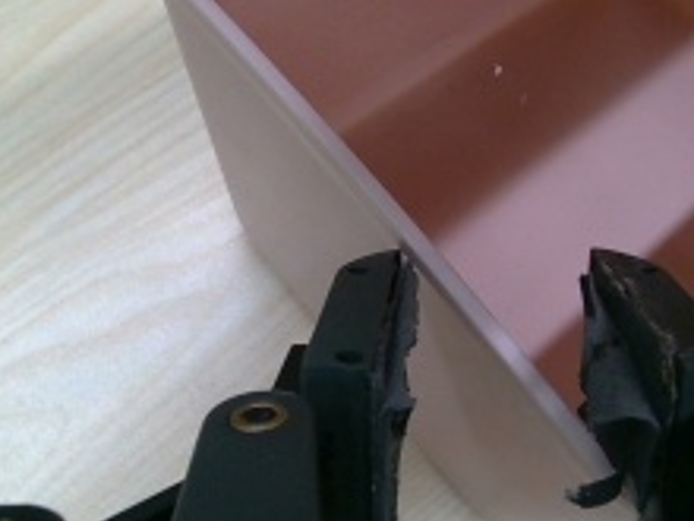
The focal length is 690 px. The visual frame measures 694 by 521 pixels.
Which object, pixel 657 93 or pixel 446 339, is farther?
pixel 657 93

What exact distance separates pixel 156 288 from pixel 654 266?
6.81 inches

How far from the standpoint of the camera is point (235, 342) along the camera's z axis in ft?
0.731

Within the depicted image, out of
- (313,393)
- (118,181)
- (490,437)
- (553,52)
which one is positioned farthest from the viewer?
(553,52)

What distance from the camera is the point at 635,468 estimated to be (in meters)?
0.075

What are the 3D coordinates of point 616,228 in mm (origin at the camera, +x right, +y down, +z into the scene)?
(98, -12, 239)

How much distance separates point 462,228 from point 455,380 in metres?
0.138

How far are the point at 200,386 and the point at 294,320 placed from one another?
3.5 cm

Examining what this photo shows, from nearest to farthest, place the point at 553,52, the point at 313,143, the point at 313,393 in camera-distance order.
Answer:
1. the point at 313,393
2. the point at 313,143
3. the point at 553,52

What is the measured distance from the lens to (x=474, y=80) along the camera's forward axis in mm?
264

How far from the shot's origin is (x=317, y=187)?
111 mm

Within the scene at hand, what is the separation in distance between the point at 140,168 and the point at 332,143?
0.562ft

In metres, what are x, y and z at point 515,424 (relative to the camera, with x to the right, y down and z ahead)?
(0.023, 0.023, 0.092)

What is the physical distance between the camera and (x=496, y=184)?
246 mm

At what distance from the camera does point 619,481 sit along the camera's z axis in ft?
0.255

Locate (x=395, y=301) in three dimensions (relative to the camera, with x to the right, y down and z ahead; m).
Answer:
(0.006, 0.005, 0.087)

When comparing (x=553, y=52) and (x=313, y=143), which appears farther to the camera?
(x=553, y=52)

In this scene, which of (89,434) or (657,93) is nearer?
(89,434)

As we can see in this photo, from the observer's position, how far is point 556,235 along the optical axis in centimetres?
23.8

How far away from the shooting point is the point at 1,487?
207mm

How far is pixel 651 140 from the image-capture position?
255 mm

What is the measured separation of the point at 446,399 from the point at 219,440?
7.0 cm

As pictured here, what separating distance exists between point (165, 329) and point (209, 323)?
0.54 inches
